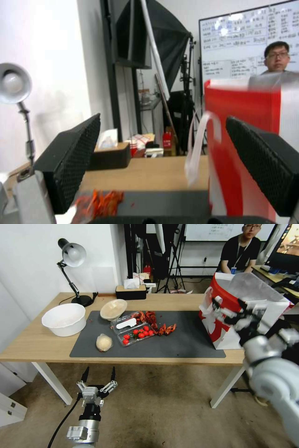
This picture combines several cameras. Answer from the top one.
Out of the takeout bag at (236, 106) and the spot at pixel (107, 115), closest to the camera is the takeout bag at (236, 106).
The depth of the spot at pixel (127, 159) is 77 centimetres.
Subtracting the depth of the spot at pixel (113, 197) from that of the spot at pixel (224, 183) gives -27 centimetres.
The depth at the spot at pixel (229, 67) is 226 centimetres.
